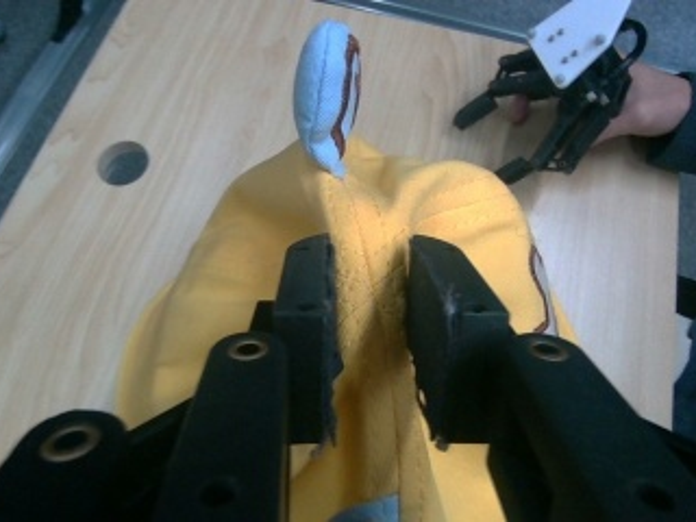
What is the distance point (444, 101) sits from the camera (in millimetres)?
482

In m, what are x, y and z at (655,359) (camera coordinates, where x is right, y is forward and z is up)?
(0.253, 0.398, -0.081)

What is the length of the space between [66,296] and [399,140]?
33.8 cm

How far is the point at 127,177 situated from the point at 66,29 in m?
1.168

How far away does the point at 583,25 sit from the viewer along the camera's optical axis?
335mm

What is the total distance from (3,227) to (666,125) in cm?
59.5

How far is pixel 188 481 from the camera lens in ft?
0.160

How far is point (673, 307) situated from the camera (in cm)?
41.5

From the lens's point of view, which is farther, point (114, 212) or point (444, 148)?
point (444, 148)

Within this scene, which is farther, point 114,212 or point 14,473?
point 114,212

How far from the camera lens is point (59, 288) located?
0.400 meters

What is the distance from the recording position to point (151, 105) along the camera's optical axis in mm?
471

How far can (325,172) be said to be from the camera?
0.126m

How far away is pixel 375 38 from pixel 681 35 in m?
1.202

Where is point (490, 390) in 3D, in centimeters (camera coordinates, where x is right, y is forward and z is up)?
(2.4, 8.2, -2.2)

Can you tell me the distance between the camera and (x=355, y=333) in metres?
0.102

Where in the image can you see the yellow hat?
[225, 262]

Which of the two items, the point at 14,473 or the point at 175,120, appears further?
the point at 175,120
